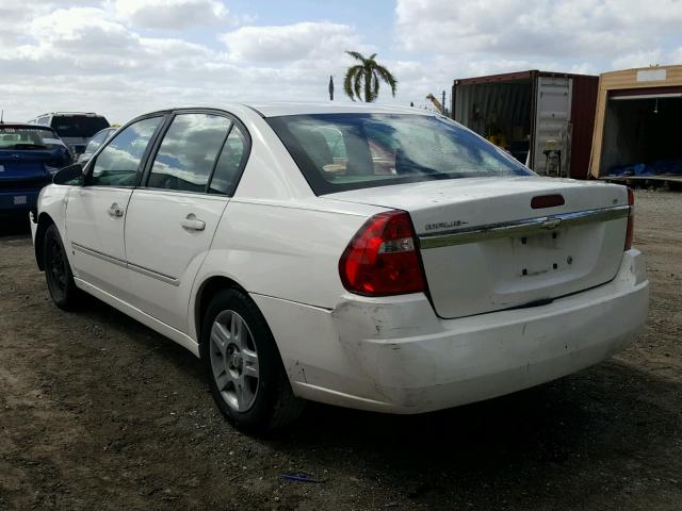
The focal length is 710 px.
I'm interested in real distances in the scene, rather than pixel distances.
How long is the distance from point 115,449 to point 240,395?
62 cm

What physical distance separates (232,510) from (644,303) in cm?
208

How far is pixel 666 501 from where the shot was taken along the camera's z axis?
108 inches

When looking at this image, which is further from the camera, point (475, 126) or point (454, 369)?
point (475, 126)

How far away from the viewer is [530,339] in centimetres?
276

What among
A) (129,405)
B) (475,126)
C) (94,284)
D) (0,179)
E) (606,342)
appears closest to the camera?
(606,342)

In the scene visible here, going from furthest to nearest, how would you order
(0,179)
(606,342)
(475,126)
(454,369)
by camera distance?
(475,126) → (0,179) → (606,342) → (454,369)

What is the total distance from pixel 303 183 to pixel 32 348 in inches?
108

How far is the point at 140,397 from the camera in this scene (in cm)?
392

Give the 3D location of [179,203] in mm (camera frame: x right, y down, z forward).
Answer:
(-843, -270, 3699)

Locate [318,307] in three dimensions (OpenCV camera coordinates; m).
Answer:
(-0.09, 0.20, 2.76)

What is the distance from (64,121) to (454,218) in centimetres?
1987

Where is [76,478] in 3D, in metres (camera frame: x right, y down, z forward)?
(-1.13, 0.95, 3.01)

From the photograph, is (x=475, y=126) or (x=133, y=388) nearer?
(x=133, y=388)

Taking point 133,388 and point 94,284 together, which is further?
point 94,284

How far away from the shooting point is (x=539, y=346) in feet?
9.16

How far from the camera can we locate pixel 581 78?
18.1 metres

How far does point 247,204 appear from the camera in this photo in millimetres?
3250

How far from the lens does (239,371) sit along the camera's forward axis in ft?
11.1

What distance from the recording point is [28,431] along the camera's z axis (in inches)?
137

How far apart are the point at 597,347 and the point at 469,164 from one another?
3.64 feet

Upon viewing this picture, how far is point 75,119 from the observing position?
20.5 metres

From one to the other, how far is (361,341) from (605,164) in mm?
16747
